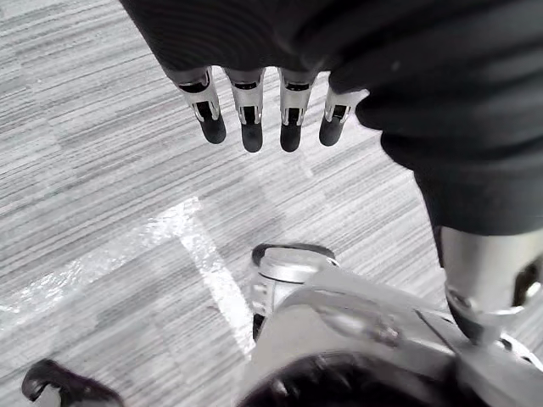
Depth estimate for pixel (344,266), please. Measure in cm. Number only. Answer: 54.9
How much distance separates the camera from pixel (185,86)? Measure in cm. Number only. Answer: 11.5
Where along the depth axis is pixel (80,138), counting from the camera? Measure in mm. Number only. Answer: 486
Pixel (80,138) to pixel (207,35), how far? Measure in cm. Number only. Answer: 55.9
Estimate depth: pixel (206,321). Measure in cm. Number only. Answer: 49.1
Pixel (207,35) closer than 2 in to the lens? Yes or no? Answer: no
